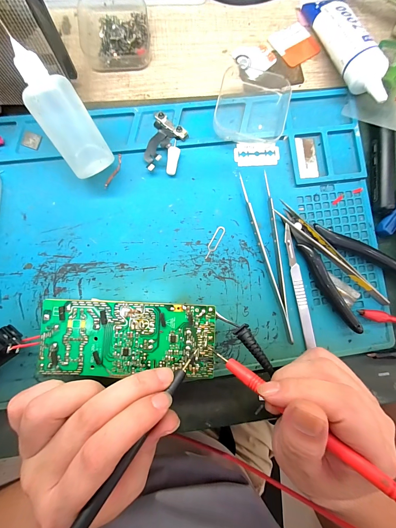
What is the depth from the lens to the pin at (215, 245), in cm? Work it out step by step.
Opposite edges: (223, 226), (205, 259)
Real span parallel to the image plane ~ 3.4 cm
Apparent span = sqrt((223 - 205)**2 + (259 - 226)**2) = 38 px
Focal length ~ 240 px
Depth = focal length * real span / apparent span = 240 * 3.4 / 38 = 21.5 cm
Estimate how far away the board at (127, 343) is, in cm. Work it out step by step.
Opposite edges: (40, 337), (215, 341)
Real span parallel to the image plane ~ 14.4 cm
Apparent span = sqrt((215 - 40)**2 + (341 - 337)**2) = 175 px
Depth = focal length * real span / apparent span = 240 * 14.4 / 175 = 19.7 cm
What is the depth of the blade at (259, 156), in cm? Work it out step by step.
Opposite edges: (233, 154), (279, 154)
Real span parallel to the image plane ~ 4.3 cm
Apparent span = 279 - 233 = 46 px
Depth = focal length * real span / apparent span = 240 * 4.3 / 46 = 22.4 cm
